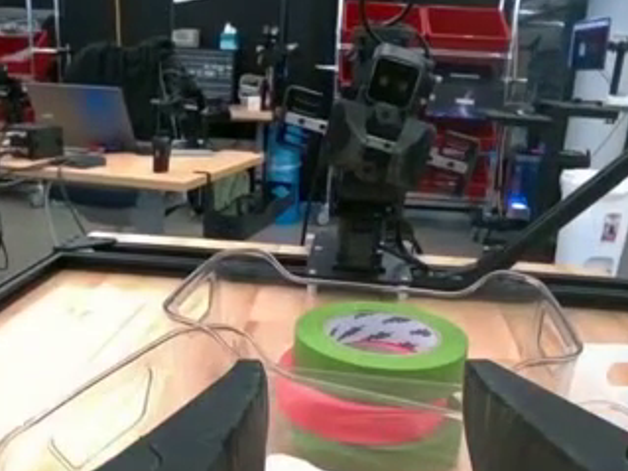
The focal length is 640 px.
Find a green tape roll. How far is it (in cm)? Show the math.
Pixel: (418, 375)
Opposite edges: (294, 351), (467, 351)
Span in the image = 467 - 294 = 173 px
Actual span ≈ 11.5 cm
Distance from the camera = focal length * actual span / span in the image = 640 * 11.5 / 173 = 42.5 cm
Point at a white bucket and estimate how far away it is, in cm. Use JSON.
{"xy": [593, 237], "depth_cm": 374.8}
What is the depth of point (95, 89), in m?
2.14
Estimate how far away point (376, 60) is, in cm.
58.2
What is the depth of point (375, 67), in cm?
58.6
